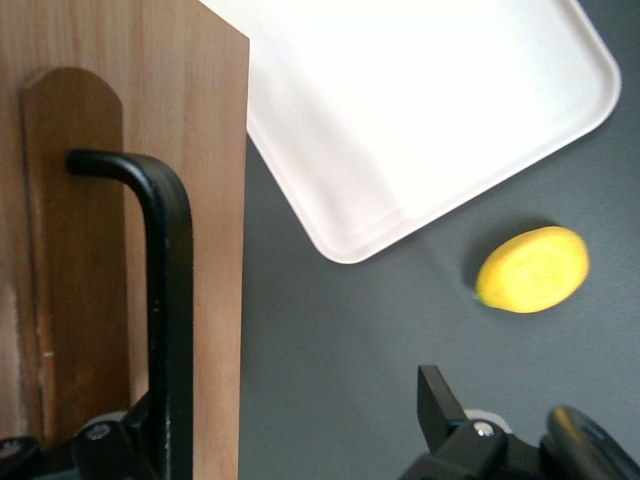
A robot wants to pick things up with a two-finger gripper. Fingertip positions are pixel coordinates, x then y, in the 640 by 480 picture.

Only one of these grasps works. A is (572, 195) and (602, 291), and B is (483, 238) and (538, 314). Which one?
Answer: B

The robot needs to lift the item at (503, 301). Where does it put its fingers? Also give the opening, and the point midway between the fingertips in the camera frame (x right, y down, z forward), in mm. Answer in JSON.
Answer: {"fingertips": [[478, 238], [575, 298]], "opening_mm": 88, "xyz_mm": [163, 22, 310]}

